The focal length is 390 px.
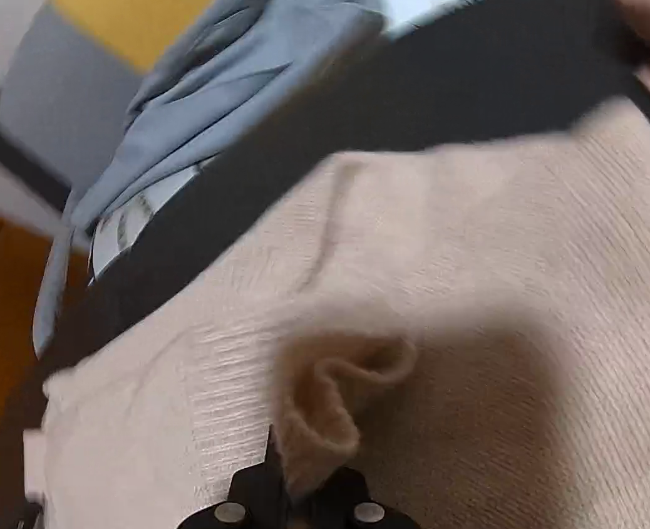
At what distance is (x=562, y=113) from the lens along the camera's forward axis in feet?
0.515

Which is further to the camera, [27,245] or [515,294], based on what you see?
[27,245]

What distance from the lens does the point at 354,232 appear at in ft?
0.557

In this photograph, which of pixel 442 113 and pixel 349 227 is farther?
pixel 442 113

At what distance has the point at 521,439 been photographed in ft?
0.315

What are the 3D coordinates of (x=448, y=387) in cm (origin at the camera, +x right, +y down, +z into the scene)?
(4.1, 3.9, 11.7)

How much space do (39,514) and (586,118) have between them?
1.590 feet

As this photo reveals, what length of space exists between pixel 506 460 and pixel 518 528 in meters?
0.021

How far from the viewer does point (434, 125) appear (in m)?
0.204

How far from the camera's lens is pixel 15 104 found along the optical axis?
0.694 m

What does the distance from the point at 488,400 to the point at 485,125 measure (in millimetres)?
142

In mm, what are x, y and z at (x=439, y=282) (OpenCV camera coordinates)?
(42, 6, 138)

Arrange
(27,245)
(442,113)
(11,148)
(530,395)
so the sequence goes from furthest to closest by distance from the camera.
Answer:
1. (27,245)
2. (11,148)
3. (442,113)
4. (530,395)

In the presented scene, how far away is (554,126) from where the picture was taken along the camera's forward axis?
0.513 ft

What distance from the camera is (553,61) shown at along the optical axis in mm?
174

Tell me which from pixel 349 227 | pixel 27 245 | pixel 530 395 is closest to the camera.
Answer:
pixel 530 395

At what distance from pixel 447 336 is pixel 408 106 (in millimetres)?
157

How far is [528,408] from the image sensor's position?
3.93 inches

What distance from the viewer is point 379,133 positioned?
22.5 centimetres

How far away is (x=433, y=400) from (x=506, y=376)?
0.085 feet

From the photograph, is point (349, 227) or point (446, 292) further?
point (349, 227)

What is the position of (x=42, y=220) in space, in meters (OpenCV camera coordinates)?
(-1.058, -0.218, 1.188)
